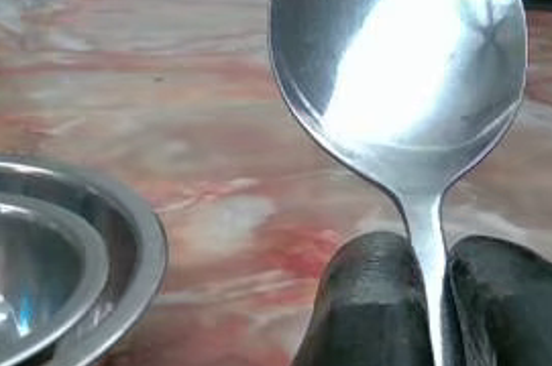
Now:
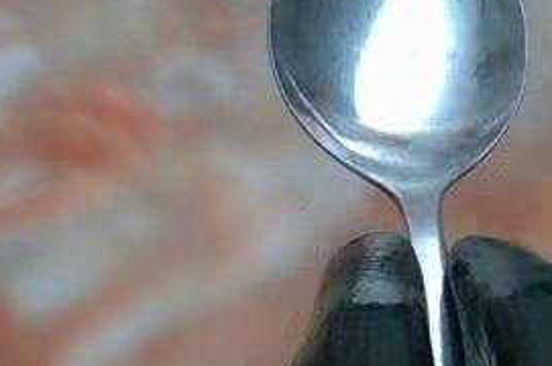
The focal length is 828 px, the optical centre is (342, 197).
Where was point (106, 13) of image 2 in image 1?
[314, 183]
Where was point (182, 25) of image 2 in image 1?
[370, 198]
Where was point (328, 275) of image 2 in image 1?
on the gripper
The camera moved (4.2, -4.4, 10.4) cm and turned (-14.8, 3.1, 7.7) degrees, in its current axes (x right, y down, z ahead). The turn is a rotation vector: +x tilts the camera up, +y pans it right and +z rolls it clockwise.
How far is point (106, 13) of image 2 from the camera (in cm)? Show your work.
Match in image 1: (314, 183)
Lens distortion: small
Corrected for the turn = (314, 183) rotated by (14.8, -3.1, -7.7) degrees = (250, -29)
Shift in x = 250 - 106 = 144 px
Pixels from centre = 250 - 342 = -92 px
Depth = (focal length * move right - pixels from centre * move ahead) / shift = (828 * 4.2 - (-92) * 10.4) / 144 = (3477.6 - (-956.8)) / 144 = 4434.4 / 144 = 30.8 cm
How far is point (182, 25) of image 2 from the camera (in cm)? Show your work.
Match in image 1: (370, 198)
Lens distortion: small
Corrected for the turn = (370, 198) rotated by (14.8, -3.1, -7.7) degrees = (310, -21)
Shift in x = 310 - 182 = 128 px
Pixels from centre = 310 - 342 = -32 px
Depth = (focal length * move right - pixels from centre * move ahead) / shift = (828 * 4.2 - (-32) * 10.4) / 128 = (3477.6 - (-332.8)) / 128 = 3810.4 / 128 = 29.8 cm
